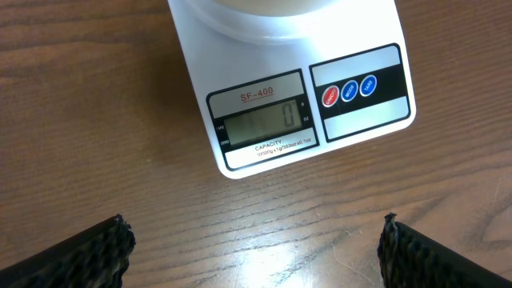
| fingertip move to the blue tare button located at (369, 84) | 8.0 centimetres to the right; 2.9 centimetres up; 11.4 centimetres forward |
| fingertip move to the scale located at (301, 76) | 3.0 centimetres to the right; 3.5 centimetres up; 11.1 centimetres forward |
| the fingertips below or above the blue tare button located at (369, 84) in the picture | below |
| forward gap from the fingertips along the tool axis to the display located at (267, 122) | 9.8 centimetres |
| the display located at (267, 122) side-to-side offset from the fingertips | 0.7 centimetres to the right |
